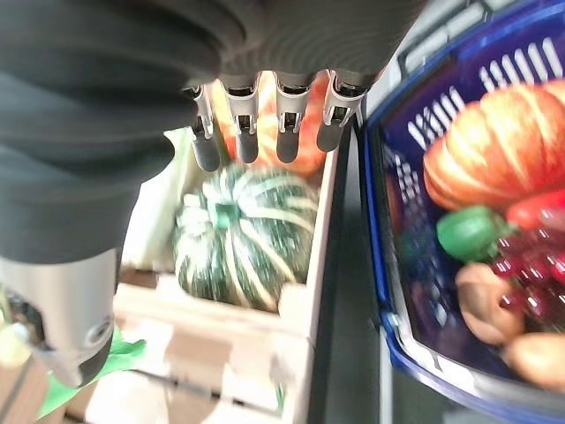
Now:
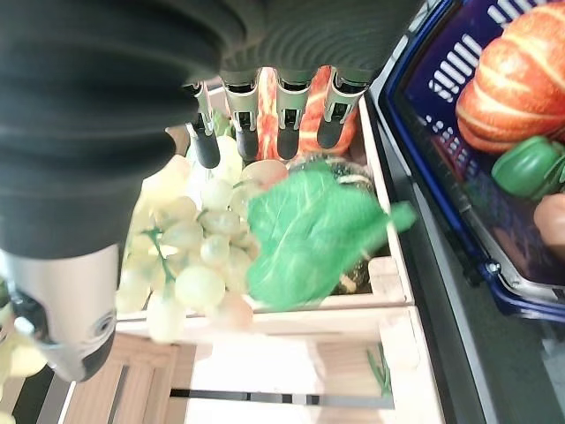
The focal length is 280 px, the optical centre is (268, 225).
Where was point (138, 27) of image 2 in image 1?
on the gripper
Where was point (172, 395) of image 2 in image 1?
hidden
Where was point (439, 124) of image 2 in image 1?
[405, 168]
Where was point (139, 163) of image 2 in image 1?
on the gripper
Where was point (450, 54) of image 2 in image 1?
[434, 105]
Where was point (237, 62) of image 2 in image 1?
on the gripper
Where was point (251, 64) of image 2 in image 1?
on the gripper
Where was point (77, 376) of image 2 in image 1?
on the gripper
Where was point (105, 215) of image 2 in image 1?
on the gripper
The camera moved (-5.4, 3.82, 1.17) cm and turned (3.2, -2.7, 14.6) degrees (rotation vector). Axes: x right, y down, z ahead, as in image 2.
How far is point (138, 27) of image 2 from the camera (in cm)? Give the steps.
Match in image 1: it moves with the camera, so can't triangulate
Depth ~ 4.4 cm
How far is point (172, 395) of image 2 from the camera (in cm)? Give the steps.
Match in image 1: hidden, so can't triangulate
Depth ~ 43.8 cm
